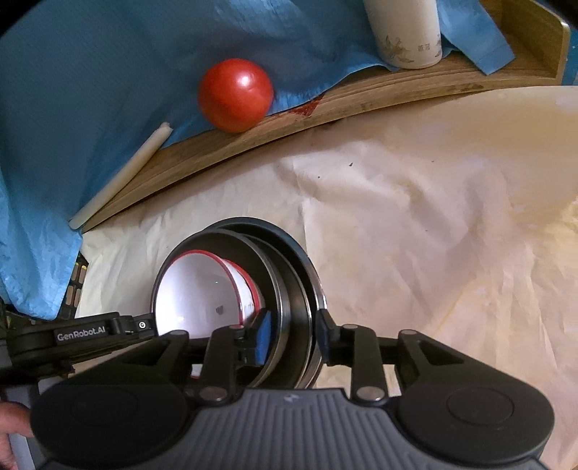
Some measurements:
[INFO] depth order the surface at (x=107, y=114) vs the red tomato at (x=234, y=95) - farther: surface at (x=107, y=114)
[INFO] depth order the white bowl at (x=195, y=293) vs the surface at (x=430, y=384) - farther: white bowl at (x=195, y=293)
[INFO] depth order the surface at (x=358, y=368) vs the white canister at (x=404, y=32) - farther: white canister at (x=404, y=32)
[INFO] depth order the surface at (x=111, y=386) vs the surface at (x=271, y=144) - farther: surface at (x=271, y=144)
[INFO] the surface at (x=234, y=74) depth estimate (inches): 7
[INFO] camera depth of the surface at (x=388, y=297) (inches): 7
